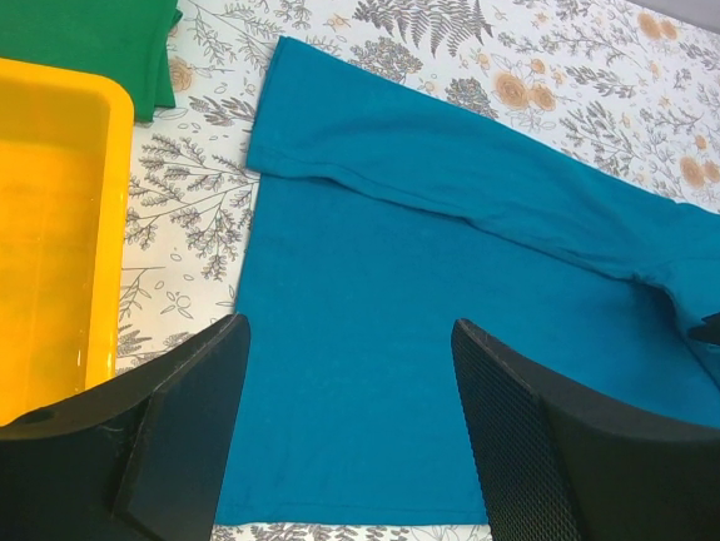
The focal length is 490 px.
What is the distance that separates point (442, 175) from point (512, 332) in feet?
0.460

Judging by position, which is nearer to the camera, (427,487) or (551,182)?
(427,487)

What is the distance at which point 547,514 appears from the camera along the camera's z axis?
7.6 centimetres

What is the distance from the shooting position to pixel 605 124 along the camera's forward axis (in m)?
0.529

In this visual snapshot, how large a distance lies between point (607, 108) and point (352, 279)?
0.380 m

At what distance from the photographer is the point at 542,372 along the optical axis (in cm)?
9.8

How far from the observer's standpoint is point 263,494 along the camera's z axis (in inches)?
11.46

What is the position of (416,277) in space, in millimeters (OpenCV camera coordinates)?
(43, 5, 377)

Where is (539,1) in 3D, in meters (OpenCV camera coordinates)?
(0.198, -0.296, 0.539)

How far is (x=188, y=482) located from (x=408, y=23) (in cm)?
45.0

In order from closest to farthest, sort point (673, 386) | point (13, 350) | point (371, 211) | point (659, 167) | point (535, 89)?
point (13, 350) → point (371, 211) → point (673, 386) → point (535, 89) → point (659, 167)

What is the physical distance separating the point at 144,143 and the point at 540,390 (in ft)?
1.012

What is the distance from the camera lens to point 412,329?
36.3 cm

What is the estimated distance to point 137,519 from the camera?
0.245ft

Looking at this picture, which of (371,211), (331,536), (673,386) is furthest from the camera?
(673,386)

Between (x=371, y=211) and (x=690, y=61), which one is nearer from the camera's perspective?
(x=371, y=211)

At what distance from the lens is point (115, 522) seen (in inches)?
2.70

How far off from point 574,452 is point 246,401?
0.261 m

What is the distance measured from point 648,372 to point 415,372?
0.244 m

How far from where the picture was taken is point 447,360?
1.209 ft

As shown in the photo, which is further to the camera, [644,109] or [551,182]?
[644,109]

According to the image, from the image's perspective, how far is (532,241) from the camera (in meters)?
0.433

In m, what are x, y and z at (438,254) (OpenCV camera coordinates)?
(0.062, -0.012, 0.391)
